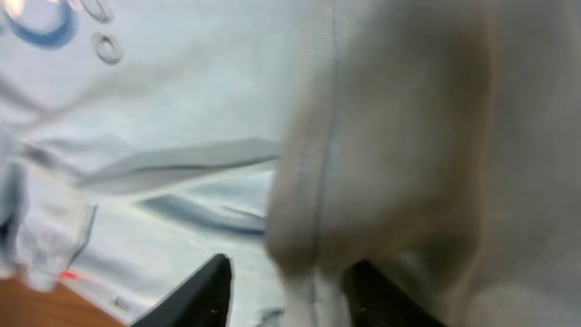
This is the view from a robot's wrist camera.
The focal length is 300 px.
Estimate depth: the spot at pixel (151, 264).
18.1 cm
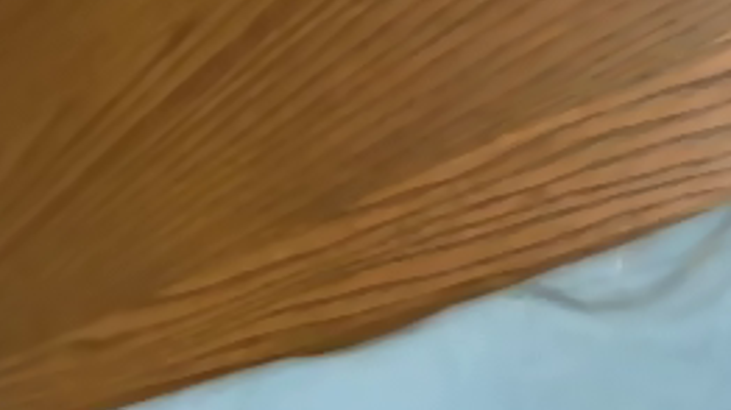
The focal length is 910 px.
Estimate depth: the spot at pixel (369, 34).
39.3 cm
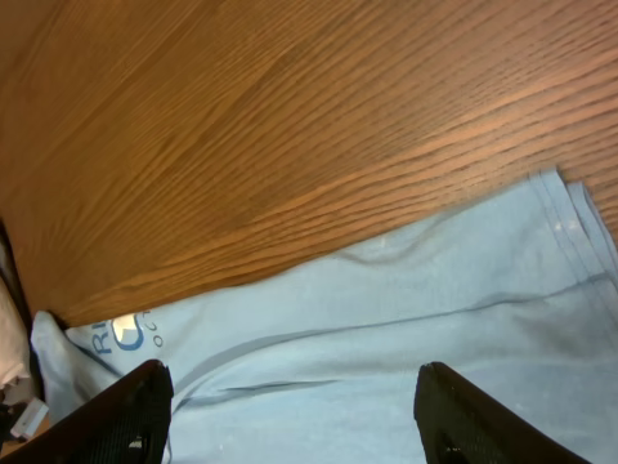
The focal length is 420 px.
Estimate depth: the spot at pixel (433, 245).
30.3 cm
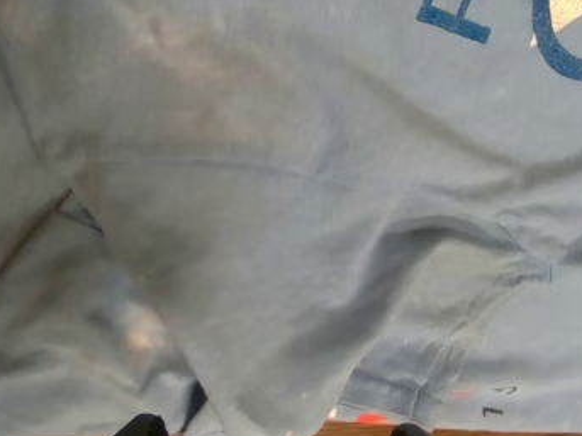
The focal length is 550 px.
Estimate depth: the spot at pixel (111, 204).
19.4 cm
